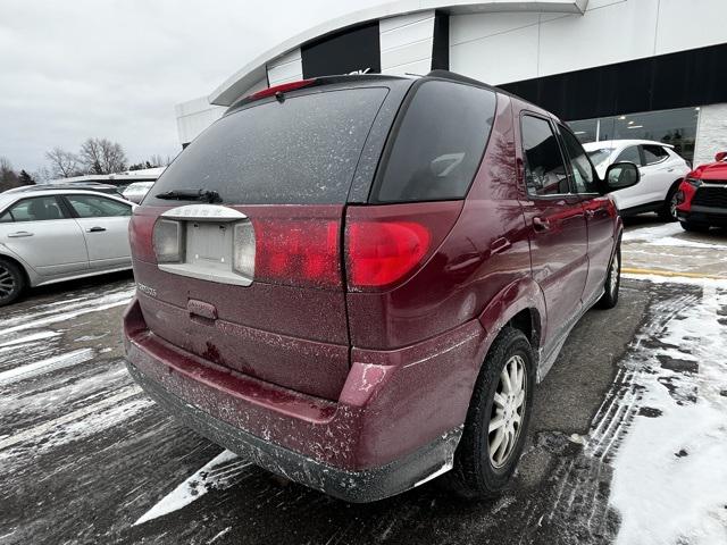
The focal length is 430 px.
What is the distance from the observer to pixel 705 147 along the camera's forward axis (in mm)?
13523

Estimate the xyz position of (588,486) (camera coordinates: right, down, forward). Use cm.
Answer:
(102, 97, 192)

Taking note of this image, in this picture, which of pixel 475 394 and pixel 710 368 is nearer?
pixel 475 394

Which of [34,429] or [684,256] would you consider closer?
[34,429]

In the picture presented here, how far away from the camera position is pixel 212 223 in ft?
5.49

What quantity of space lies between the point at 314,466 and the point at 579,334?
3.13 m

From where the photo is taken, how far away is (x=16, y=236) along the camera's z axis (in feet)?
19.1

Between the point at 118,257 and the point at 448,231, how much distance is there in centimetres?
674

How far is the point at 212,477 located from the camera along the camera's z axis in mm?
2100

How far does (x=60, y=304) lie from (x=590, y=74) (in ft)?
56.2

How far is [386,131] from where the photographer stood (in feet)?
4.75

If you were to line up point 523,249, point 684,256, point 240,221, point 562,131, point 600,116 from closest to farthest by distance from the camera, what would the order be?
point 240,221 → point 523,249 → point 562,131 → point 684,256 → point 600,116

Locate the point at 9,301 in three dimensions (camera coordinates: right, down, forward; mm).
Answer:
(-4825, 395, 5801)

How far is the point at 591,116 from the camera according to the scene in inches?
600

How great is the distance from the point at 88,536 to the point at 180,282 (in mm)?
1141

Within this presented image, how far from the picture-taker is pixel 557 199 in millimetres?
2361

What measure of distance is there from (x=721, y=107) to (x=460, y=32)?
10575mm

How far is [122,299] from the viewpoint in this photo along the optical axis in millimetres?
5734

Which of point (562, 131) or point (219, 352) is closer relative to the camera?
point (219, 352)

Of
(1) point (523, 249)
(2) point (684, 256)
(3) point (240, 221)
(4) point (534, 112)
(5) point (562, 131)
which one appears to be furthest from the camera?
(2) point (684, 256)

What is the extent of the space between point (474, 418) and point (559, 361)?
74.8 inches

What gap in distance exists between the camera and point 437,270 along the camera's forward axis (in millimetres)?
1392

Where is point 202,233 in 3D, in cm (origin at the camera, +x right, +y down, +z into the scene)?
(-65, -16, 172)
